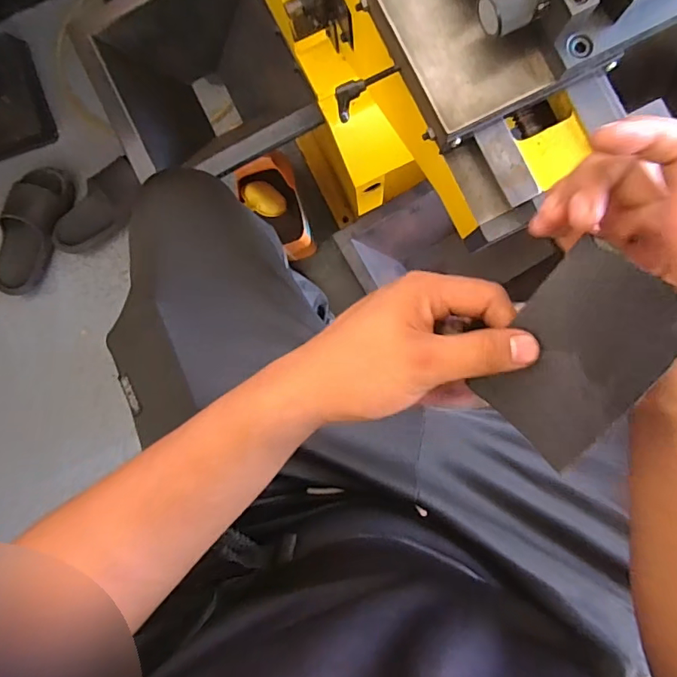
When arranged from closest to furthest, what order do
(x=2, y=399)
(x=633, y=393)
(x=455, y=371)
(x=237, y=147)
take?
(x=633, y=393) < (x=455, y=371) < (x=237, y=147) < (x=2, y=399)

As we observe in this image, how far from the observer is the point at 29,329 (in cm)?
106.6

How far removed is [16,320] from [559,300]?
1.134m

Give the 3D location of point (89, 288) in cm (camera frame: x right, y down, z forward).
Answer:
(-52.5, -11.2, 104.7)

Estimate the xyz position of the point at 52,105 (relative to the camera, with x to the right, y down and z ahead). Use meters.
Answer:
(-0.601, -0.496, 1.008)

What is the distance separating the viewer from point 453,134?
343mm

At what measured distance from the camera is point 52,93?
1.018 metres

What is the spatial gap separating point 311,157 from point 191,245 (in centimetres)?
65.3

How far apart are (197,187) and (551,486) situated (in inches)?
16.84

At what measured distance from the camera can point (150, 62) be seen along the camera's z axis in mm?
652

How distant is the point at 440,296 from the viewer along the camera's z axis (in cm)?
26.1

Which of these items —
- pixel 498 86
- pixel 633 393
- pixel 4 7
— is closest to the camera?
pixel 633 393

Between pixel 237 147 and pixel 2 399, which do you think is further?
pixel 2 399

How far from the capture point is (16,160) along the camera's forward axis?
3.280 feet

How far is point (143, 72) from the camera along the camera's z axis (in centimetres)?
64.9

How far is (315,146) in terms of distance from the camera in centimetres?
100.7

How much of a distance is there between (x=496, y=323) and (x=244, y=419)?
14.7cm

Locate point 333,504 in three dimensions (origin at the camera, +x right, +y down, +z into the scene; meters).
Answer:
(-0.003, 0.137, 0.418)

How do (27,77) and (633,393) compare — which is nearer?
(633,393)

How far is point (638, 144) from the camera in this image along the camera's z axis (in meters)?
0.193

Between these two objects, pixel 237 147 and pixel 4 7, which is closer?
pixel 237 147

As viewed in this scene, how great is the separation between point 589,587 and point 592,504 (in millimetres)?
64

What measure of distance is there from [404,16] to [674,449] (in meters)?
0.337
